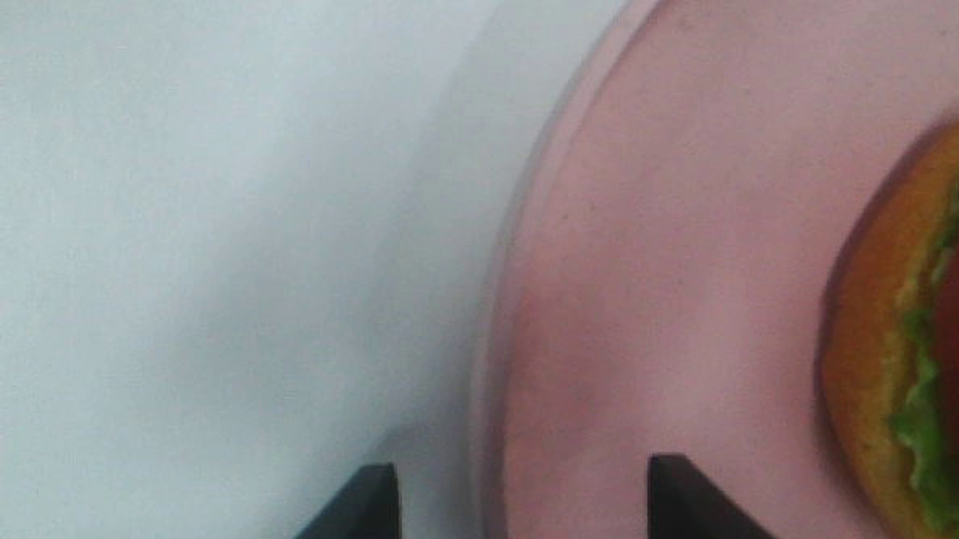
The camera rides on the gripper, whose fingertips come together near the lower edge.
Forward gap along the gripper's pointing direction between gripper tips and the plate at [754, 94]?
0.062 m
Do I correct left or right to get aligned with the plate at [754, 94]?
right
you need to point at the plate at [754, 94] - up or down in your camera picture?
up
